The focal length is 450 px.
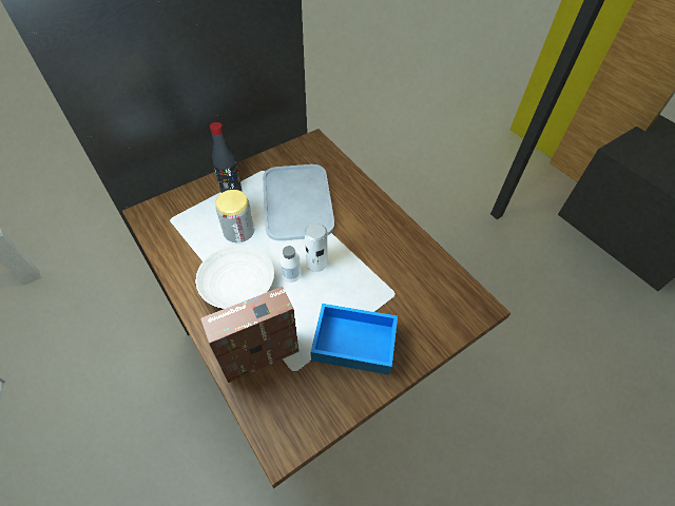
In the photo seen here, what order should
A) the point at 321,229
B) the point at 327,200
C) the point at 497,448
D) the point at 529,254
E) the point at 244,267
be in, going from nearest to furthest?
the point at 321,229, the point at 244,267, the point at 327,200, the point at 497,448, the point at 529,254

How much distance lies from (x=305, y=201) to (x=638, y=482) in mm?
1659

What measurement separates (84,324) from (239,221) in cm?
137.5

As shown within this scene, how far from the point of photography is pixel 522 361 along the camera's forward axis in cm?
198.1

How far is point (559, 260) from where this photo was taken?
2317 mm

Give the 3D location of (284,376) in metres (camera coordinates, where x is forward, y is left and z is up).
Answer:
(0.966, 0.116, -0.269)

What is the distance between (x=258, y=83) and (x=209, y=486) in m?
1.437

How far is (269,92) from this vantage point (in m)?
1.378

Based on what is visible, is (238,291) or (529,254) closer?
(238,291)

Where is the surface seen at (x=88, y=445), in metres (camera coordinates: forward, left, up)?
(1.738, 0.974, -0.752)

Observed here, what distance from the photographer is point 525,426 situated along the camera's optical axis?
1811 mm

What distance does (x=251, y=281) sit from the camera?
3.618ft

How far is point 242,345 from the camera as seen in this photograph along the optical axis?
2.809 feet

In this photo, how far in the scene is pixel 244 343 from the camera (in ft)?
2.802

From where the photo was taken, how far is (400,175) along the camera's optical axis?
2.680m

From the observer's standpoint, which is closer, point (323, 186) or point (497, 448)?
point (323, 186)

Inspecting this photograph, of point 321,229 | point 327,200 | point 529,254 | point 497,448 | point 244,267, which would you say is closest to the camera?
point 321,229

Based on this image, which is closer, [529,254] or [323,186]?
[323,186]

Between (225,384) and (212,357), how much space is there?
70 millimetres

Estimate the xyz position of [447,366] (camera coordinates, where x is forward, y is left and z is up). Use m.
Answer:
(1.959, -0.485, -0.499)

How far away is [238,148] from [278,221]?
384 millimetres

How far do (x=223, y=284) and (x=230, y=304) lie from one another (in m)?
0.067

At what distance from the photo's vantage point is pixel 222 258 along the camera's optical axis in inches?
43.93
